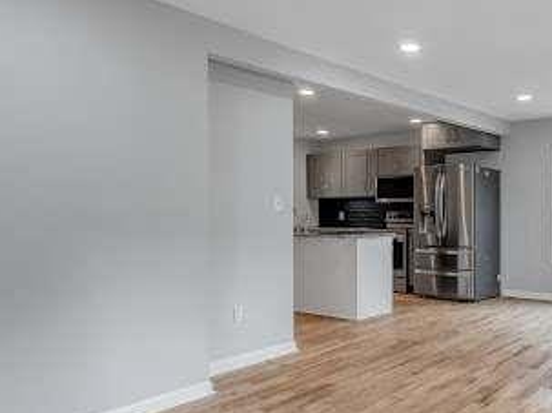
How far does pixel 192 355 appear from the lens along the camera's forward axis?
367 centimetres

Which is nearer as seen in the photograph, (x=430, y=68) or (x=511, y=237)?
(x=430, y=68)

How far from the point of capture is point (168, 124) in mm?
3584

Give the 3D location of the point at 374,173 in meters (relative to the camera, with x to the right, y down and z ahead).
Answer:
(1.50, -0.49, 8.23)

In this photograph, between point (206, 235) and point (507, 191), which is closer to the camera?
point (206, 235)

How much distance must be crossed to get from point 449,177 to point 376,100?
2196mm

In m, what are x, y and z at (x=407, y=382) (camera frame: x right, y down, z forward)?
(0.91, 1.22, 3.66)

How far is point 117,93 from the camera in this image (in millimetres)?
3369

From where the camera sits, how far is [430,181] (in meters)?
7.17

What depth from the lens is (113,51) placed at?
3370 mm

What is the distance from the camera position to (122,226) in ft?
11.0

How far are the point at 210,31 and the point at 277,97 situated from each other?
0.88 meters

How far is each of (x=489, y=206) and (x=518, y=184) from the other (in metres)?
0.51

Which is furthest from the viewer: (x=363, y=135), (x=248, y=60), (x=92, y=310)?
(x=363, y=135)

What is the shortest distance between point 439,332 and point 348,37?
2.93 meters

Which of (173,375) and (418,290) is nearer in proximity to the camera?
(173,375)

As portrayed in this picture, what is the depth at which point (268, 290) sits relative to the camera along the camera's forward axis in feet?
14.7

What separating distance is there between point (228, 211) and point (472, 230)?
3890 mm

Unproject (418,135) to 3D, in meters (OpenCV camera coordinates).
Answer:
(2.09, -1.04, 7.88)

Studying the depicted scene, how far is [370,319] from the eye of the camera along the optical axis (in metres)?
5.97

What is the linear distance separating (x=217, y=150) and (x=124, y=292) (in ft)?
4.18

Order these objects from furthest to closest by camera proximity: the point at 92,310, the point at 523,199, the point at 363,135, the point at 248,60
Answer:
the point at 363,135
the point at 523,199
the point at 248,60
the point at 92,310

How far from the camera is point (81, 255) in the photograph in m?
3.19
